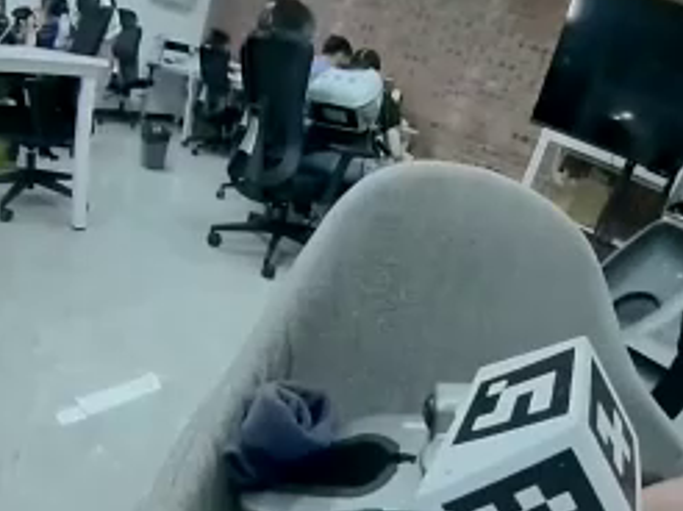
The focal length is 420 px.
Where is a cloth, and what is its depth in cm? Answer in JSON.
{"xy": [292, 426], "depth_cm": 22.3}
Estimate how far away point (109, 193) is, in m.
2.13
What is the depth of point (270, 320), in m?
0.25
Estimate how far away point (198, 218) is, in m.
2.15
